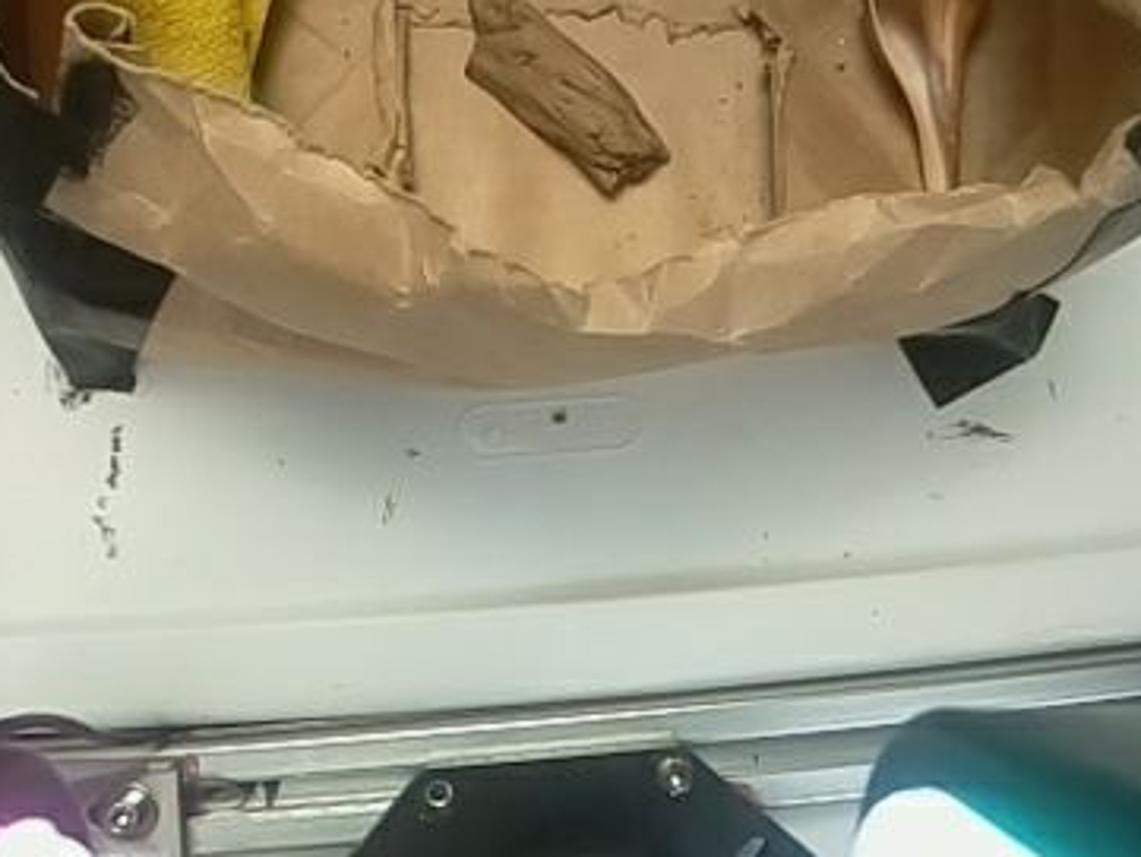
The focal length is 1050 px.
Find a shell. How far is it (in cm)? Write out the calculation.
Pixel: (921, 30)
Edges: (869, 24), (972, 40)
Apparent size = √((972 − 869)² + (40 − 24)²) = 104 px
Actual size ≈ 2.8 cm
Distance = focal length × actual size ÷ apparent size = 1050 × 2.8 ÷ 104 = 28.3 cm
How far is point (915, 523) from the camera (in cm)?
29.1
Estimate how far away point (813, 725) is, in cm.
28.5
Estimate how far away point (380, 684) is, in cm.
28.6
